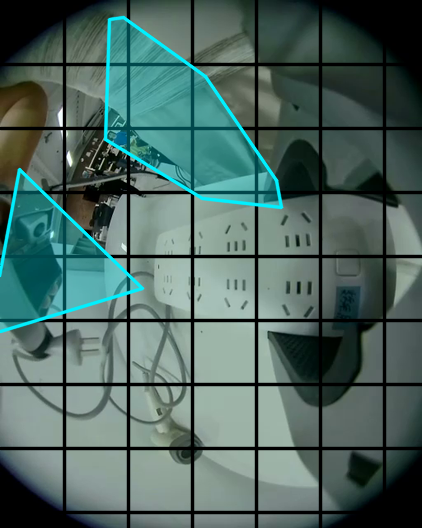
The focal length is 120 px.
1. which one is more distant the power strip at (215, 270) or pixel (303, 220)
The power strip at (215, 270).
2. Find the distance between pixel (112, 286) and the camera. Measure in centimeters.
Approximately 40.6 cm.
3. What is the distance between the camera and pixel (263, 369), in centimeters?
Approximately 9.4 cm.
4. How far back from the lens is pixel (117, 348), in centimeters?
Approximately 36.7 cm.
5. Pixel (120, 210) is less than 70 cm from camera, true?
Yes.
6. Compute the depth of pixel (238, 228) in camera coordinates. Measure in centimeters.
Approximately 9.6 cm.
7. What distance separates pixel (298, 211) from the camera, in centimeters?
Approximately 7.1 cm.
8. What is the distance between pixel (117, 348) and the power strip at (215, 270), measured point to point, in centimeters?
Approximately 55.7 cm.
